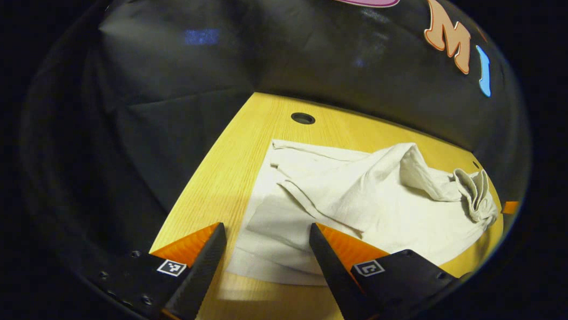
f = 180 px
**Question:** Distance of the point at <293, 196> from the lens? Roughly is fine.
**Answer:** approximately 7 inches

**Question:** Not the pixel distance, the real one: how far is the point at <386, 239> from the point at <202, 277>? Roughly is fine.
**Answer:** approximately 7 inches

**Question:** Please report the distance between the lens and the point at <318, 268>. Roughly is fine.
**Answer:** approximately 5 inches

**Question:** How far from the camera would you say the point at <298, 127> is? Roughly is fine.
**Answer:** approximately 14 inches

